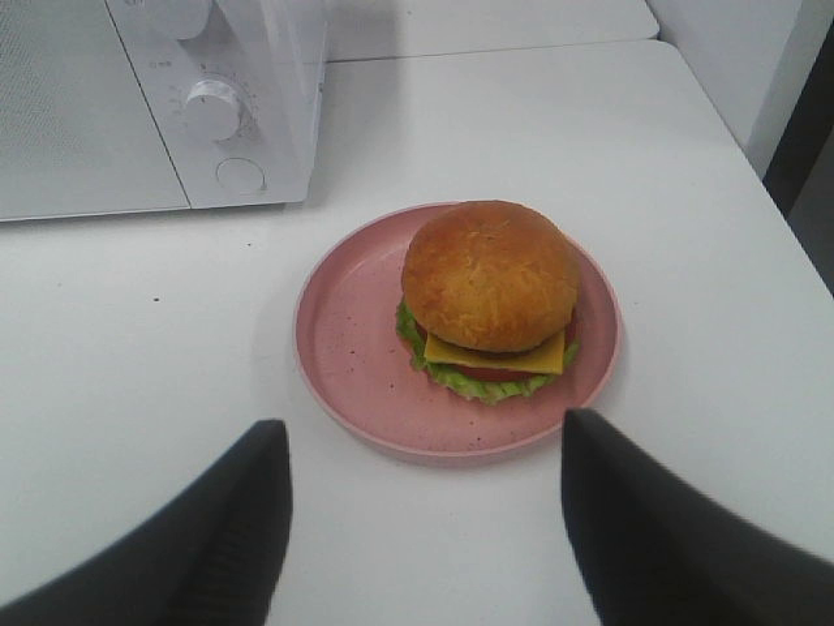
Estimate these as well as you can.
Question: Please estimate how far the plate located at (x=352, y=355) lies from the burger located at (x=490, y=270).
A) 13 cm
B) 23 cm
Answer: A

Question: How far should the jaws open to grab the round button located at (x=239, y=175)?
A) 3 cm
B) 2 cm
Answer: A

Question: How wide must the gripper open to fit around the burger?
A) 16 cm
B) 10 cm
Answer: B

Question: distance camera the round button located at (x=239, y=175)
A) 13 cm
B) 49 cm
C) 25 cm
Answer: B

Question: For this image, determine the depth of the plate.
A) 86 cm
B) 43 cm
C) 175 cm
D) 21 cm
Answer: B

